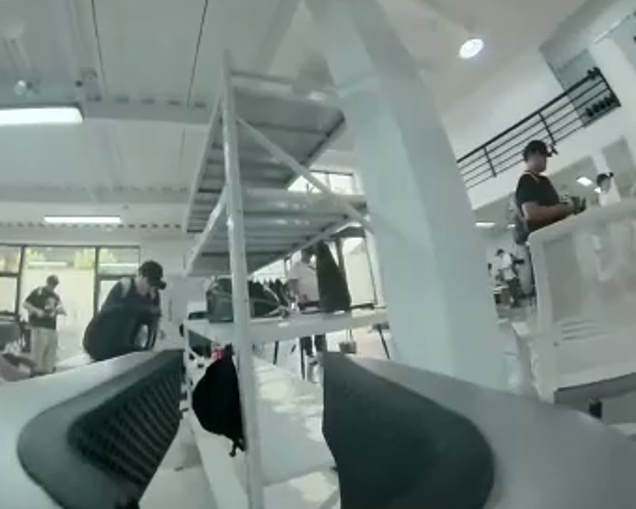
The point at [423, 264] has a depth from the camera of 76.6 centimeters.
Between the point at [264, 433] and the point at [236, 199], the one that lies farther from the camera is the point at [264, 433].
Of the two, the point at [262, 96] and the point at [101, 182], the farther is the point at [101, 182].
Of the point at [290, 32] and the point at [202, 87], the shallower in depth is the point at [290, 32].
